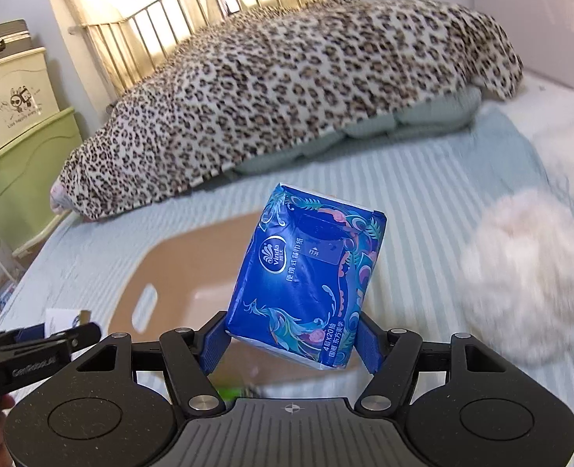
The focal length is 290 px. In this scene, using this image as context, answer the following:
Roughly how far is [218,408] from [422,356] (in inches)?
2.49

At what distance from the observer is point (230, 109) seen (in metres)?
0.629

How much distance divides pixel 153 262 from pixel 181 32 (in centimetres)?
188.0

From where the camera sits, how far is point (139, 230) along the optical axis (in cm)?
73.2

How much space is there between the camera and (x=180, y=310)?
44.4 cm

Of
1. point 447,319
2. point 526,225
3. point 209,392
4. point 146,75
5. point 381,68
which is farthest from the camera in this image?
point 146,75

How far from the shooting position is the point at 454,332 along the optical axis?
27.5cm

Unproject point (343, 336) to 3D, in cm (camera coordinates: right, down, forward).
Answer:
(2.4, 4.4, 12.0)

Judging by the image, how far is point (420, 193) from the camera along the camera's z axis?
486 millimetres

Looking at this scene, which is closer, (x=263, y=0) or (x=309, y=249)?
(x=309, y=249)

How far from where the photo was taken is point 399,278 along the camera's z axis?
1.192ft

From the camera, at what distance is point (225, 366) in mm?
265

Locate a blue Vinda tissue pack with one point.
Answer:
[305, 273]

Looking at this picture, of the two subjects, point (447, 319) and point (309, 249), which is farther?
point (447, 319)

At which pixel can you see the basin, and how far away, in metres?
(176, 262), 0.443 metres

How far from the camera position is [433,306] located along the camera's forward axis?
1.018 feet

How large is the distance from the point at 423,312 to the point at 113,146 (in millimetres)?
918

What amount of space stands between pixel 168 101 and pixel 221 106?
0.179m

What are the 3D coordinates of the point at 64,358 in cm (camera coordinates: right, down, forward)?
(-13.4, 7.2, 12.4)
